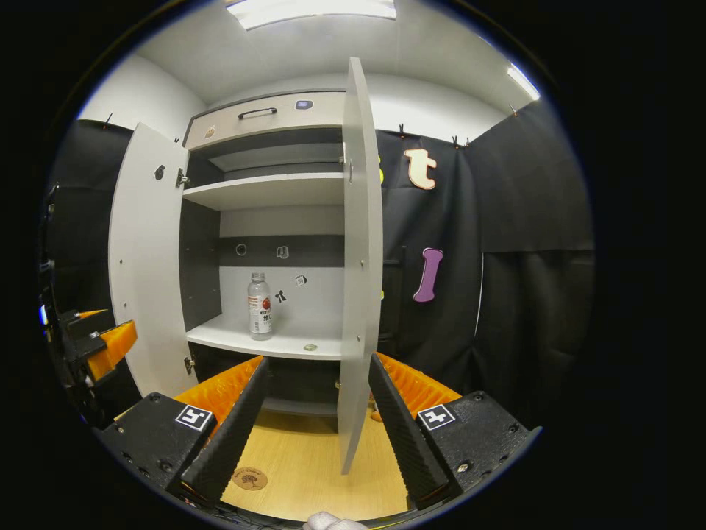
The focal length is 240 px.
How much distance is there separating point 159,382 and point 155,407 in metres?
0.527

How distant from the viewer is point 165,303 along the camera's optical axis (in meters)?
0.410

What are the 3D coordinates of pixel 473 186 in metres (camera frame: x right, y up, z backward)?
(0.735, 0.517, -1.179)

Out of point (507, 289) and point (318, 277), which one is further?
point (507, 289)

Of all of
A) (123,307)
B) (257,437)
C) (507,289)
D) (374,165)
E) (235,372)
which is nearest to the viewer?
(235,372)

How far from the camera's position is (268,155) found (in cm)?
57.7

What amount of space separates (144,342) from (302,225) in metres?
0.555

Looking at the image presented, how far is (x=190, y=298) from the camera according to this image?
20.16 inches

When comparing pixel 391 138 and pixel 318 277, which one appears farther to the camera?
pixel 391 138

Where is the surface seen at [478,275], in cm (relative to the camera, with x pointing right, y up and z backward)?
(69.6, -6.1, -115.3)

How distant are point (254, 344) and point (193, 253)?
330mm

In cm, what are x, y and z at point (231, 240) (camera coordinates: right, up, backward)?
(-38.2, 9.2, -66.4)

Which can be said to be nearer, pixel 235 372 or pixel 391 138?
pixel 235 372

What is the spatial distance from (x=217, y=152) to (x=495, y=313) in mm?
1406

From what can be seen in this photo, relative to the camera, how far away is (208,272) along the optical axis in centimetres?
60.1

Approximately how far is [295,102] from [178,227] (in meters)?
0.478

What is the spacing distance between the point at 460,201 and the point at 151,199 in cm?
132.6

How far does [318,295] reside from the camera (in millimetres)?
670

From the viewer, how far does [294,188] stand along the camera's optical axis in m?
0.494

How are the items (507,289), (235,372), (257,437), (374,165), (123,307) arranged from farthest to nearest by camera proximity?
(507,289) > (257,437) > (123,307) > (374,165) > (235,372)

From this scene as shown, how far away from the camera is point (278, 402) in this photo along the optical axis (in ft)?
1.595

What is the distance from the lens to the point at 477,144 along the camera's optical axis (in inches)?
42.98

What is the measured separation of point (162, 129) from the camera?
0.876 m
